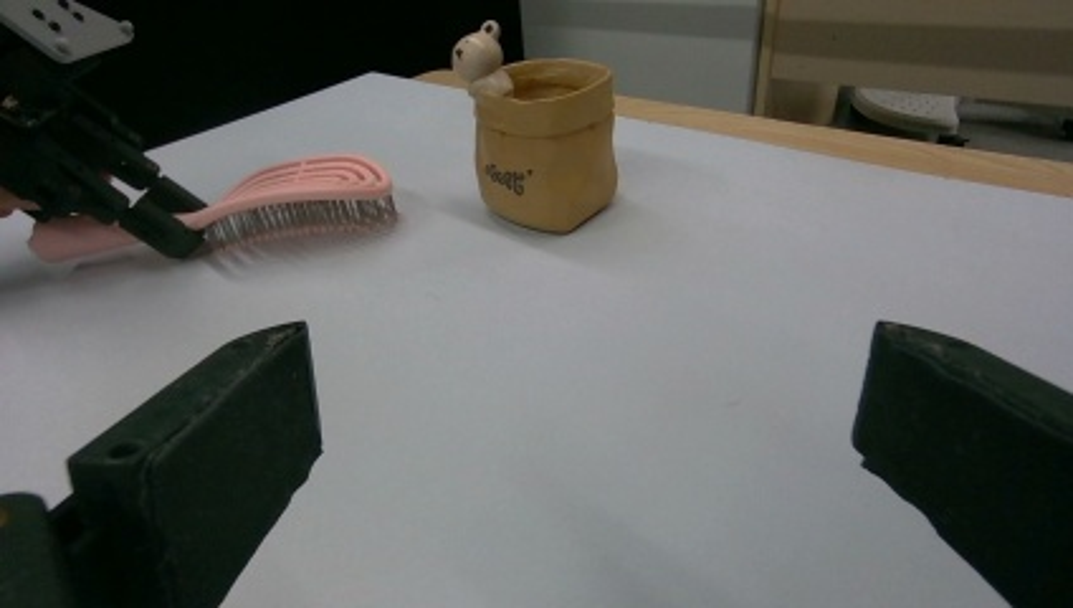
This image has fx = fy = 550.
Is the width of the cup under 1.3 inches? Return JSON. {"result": false}
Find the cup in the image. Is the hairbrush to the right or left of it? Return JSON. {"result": "left"}
